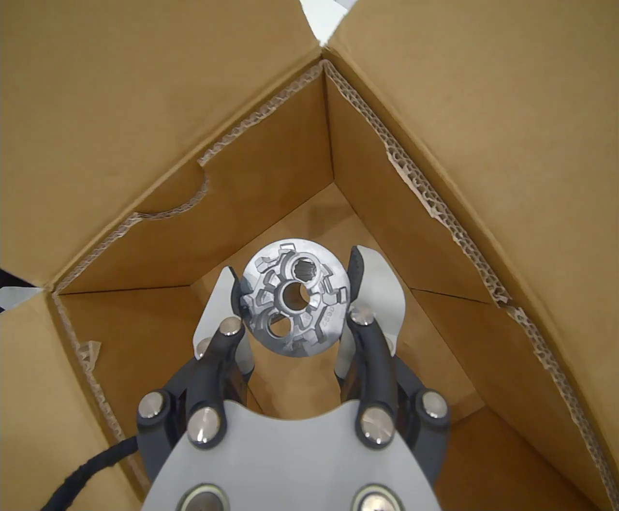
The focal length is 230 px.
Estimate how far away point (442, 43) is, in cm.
8.7
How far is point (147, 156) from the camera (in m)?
0.119
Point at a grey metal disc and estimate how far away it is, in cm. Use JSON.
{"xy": [317, 322], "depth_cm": 11.7}
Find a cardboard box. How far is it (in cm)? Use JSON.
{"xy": [435, 145], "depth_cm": 9.6}
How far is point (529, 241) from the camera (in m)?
0.086
